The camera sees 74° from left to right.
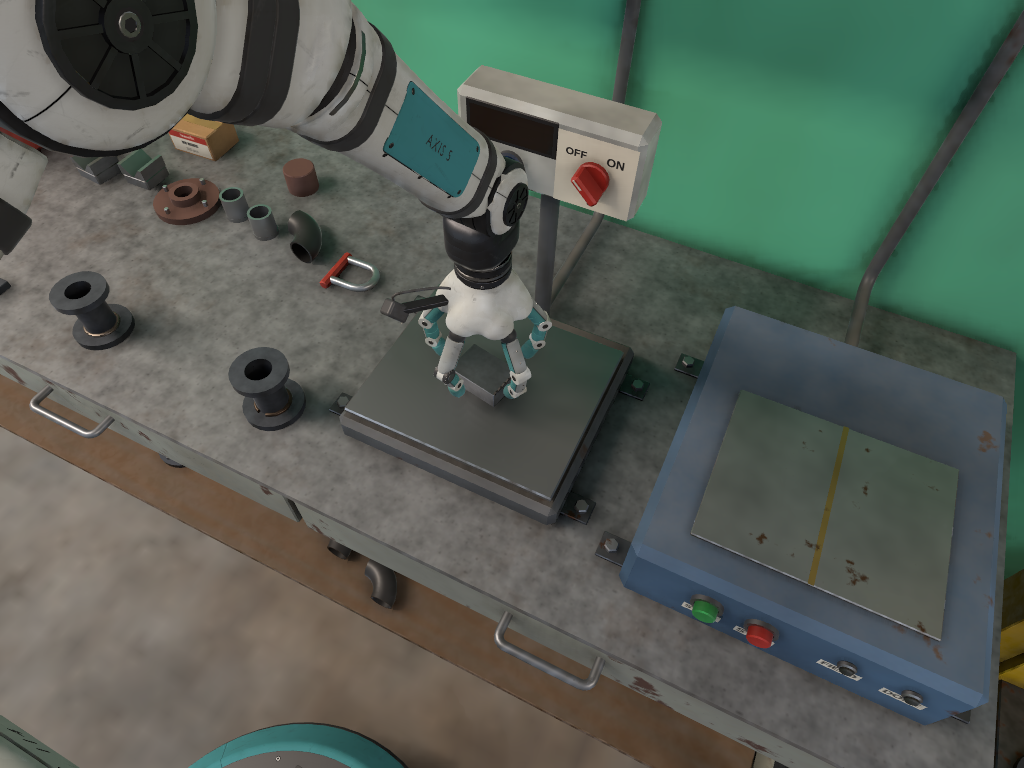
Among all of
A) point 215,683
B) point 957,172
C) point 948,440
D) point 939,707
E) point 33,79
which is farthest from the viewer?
point 215,683

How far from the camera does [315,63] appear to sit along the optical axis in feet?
1.100

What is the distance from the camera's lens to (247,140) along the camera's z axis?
1245mm

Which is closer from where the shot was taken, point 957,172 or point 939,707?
point 939,707

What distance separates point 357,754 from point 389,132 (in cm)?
114.6

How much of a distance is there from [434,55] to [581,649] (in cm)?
87.9

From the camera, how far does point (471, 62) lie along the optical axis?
102.7 centimetres

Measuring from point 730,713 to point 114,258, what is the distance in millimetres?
1065

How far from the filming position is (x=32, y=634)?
154.7cm

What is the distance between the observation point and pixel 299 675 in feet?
4.935

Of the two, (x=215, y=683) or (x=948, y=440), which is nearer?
(x=948, y=440)

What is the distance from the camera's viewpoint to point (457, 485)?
33.03 inches

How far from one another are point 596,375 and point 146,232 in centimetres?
77.1

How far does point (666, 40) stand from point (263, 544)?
4.052 feet

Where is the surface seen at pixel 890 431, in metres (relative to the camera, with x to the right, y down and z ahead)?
(0.426, 0.054, 0.765)

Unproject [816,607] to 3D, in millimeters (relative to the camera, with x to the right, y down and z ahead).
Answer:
(290, 213, 647)

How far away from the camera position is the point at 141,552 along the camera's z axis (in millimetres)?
1664

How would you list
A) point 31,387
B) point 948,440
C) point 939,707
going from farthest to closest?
point 31,387
point 948,440
point 939,707

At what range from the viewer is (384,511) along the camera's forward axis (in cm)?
81.7

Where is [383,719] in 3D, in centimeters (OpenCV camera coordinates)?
(-27.5, 71.9, 145.5)

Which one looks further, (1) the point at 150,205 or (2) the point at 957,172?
(1) the point at 150,205

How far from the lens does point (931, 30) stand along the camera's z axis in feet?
2.430

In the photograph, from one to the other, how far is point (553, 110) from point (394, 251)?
445mm
